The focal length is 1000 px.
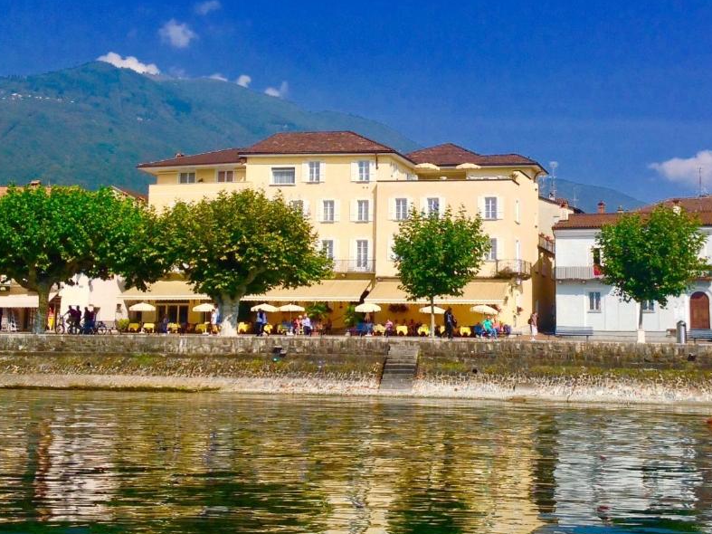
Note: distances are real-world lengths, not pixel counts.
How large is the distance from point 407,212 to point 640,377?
29.5 metres

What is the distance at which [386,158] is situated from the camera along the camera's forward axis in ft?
235

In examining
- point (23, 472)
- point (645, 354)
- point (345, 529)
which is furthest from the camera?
point (645, 354)

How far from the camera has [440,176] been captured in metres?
78.9

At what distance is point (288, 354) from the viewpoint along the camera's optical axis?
45.4m

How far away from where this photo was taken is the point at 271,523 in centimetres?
1219

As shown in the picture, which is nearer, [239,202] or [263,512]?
[263,512]

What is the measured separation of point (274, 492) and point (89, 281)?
61.7 m

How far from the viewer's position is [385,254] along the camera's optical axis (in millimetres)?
68727

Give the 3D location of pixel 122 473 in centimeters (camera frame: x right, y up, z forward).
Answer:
(-391, -346, 1656)

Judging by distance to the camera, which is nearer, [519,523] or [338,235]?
[519,523]

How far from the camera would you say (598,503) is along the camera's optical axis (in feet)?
47.5

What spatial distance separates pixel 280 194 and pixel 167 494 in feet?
160

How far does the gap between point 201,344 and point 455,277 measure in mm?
18774

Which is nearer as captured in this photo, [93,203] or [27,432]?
[27,432]

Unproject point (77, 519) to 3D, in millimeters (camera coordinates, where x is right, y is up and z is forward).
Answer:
(-3416, -3099, 12105)

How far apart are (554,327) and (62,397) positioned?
47.7 meters

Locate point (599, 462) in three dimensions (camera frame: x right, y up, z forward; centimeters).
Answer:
(483, -389, 1981)

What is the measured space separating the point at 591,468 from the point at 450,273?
40.8m

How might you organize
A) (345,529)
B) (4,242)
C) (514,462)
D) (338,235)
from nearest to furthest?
(345,529)
(514,462)
(4,242)
(338,235)

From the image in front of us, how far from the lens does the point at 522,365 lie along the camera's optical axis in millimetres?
43038

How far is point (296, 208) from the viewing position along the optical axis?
6144 centimetres

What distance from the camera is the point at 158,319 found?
71452 mm
